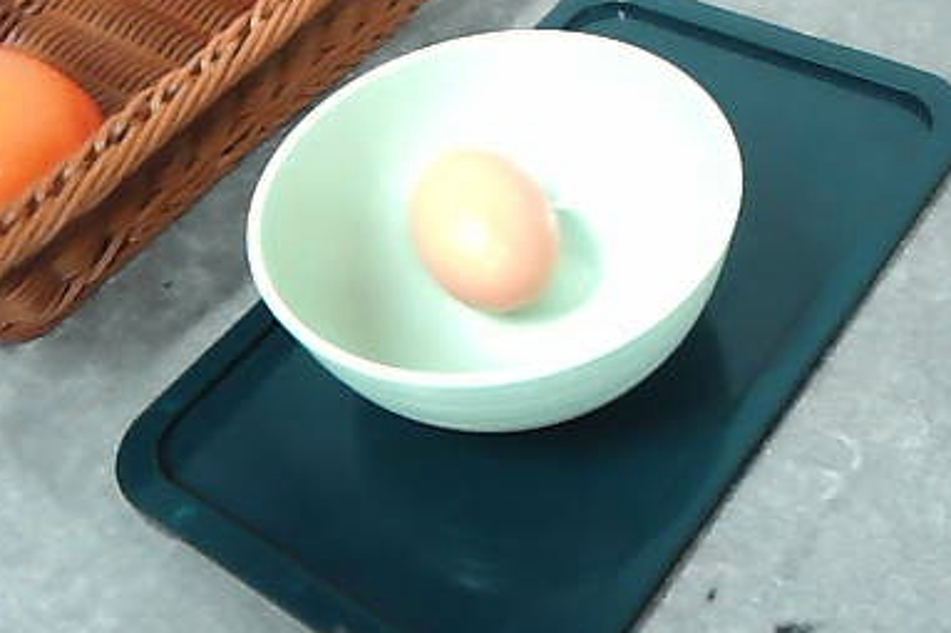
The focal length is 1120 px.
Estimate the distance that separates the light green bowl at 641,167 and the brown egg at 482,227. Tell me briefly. Just about 53 millimetres.
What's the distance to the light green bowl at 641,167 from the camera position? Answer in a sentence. The camera is 339 millimetres from the light green bowl at 641,167.
